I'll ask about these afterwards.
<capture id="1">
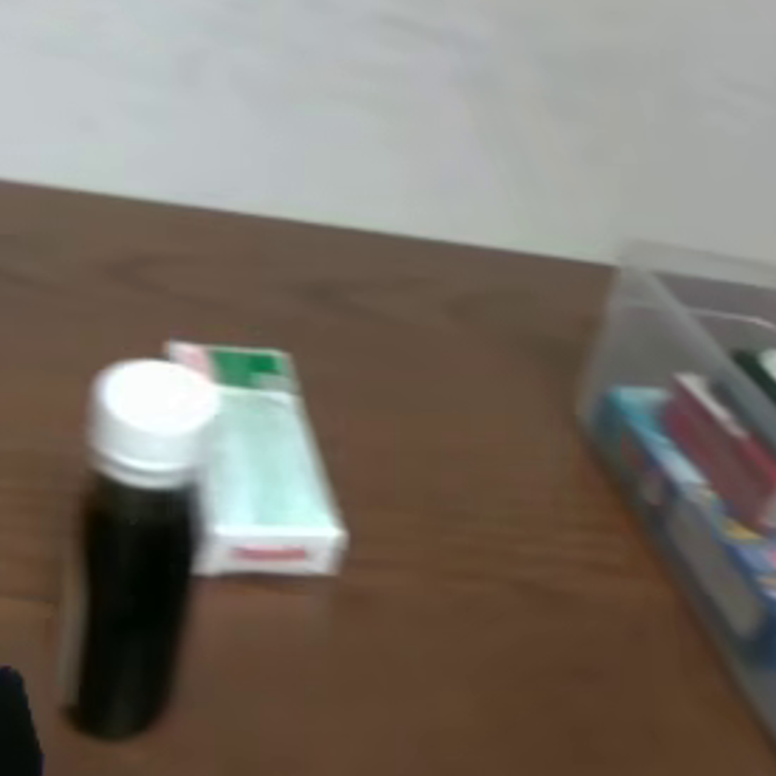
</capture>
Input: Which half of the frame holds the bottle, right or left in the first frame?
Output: Left
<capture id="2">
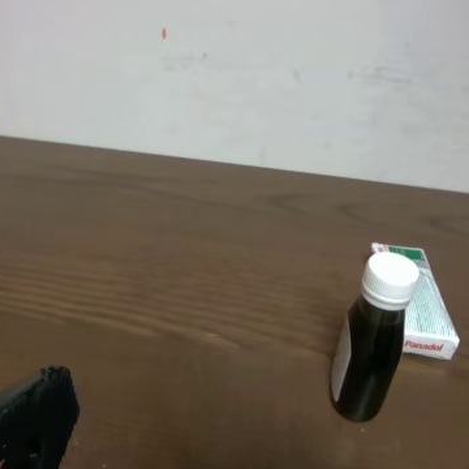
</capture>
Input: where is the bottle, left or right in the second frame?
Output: Right
